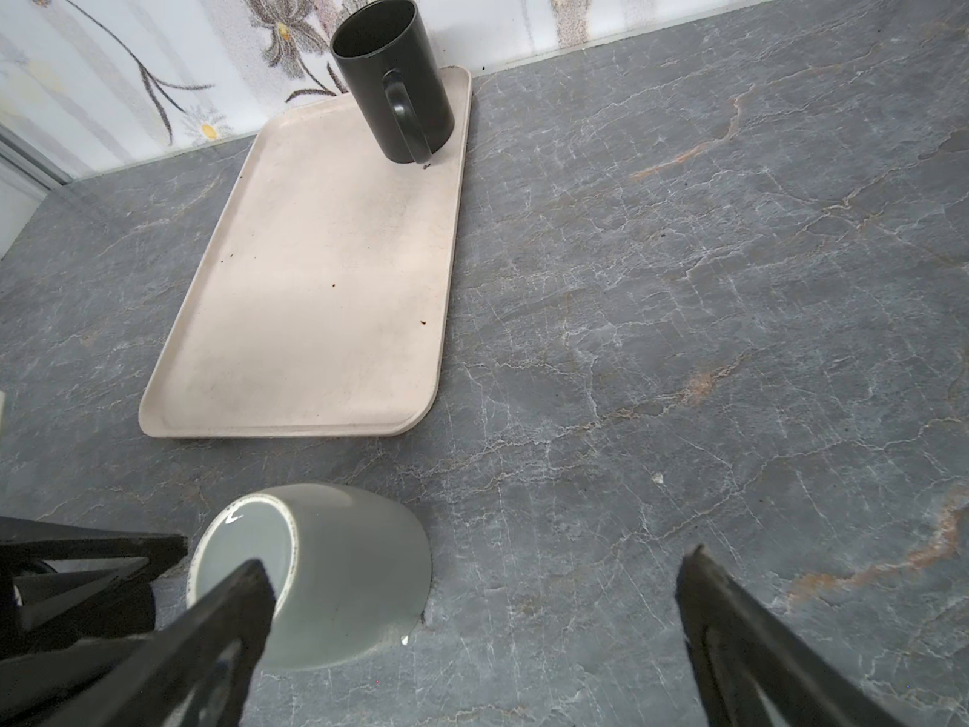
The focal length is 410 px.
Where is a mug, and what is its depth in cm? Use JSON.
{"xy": [382, 51], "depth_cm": 31.9}
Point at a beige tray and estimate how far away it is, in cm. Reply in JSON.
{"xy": [301, 349], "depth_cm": 33.7}
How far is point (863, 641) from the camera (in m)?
0.18
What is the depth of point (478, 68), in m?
0.48
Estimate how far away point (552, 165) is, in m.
0.35
